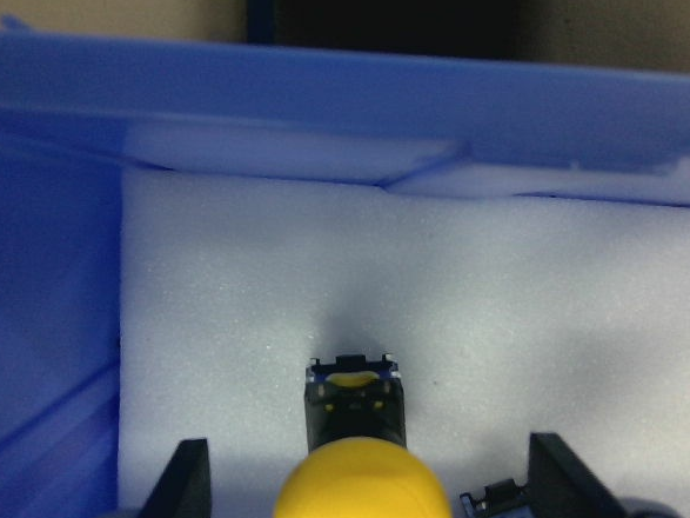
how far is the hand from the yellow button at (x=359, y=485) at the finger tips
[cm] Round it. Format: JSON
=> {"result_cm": 3}
